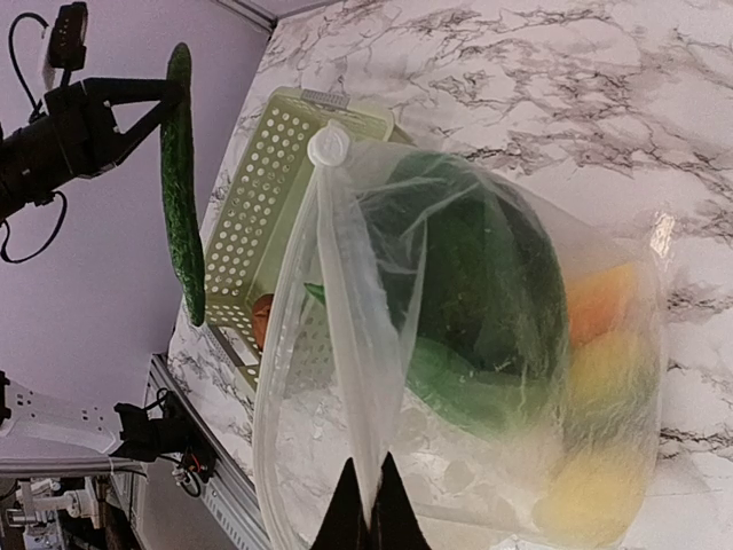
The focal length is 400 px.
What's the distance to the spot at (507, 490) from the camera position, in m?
0.230 m
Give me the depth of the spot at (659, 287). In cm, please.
22.4 cm
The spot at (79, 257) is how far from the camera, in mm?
592 mm
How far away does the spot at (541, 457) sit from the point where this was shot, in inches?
8.8 in
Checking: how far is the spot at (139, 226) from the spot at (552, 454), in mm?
723 mm
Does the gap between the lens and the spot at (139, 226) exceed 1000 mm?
Nope
